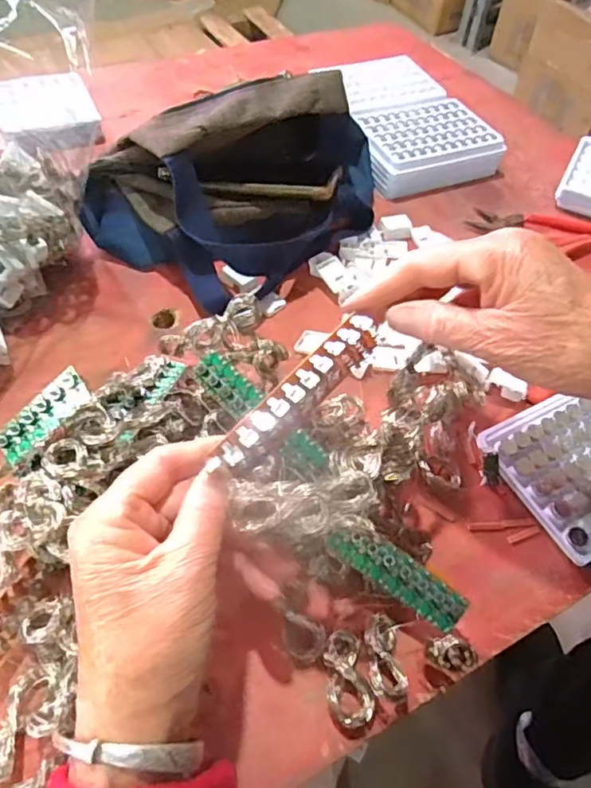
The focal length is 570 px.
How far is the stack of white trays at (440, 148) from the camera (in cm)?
55.5
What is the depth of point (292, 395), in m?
0.27
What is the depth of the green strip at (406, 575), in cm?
29.3
